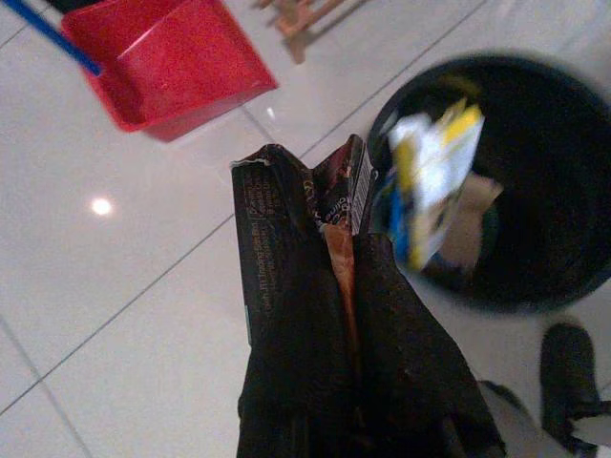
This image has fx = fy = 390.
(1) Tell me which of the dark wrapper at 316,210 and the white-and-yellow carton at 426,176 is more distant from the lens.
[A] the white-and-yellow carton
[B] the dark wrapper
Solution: A
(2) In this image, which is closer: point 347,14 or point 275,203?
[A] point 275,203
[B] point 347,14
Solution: A
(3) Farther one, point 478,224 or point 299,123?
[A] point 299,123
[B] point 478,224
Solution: A
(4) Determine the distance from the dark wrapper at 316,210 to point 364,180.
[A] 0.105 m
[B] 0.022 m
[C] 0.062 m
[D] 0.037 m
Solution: B
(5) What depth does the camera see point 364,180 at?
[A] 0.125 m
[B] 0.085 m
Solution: A
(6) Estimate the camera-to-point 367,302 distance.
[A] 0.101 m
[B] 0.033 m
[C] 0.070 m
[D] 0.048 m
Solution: C
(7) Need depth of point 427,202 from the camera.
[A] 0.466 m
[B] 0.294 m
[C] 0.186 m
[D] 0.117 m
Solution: A
